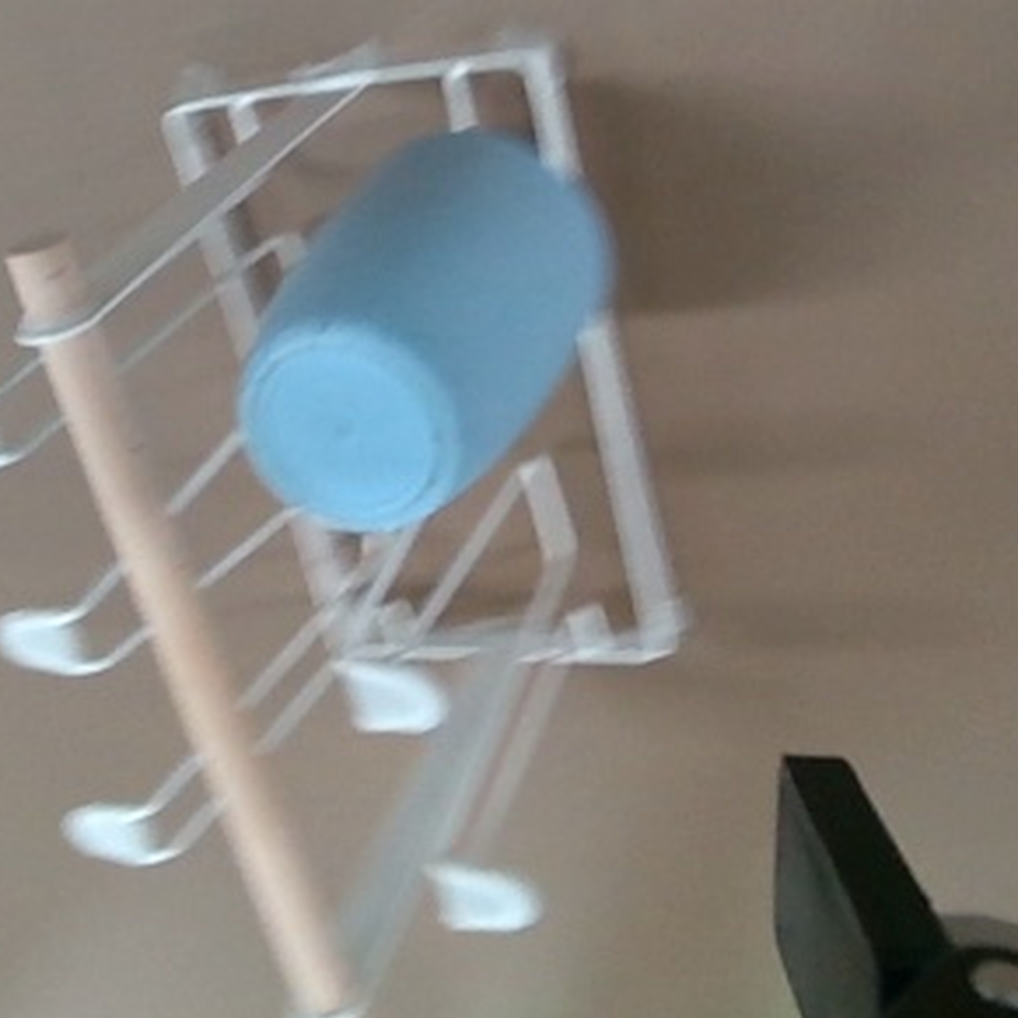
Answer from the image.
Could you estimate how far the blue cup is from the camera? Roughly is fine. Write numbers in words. eleven inches
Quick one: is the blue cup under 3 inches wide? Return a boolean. true
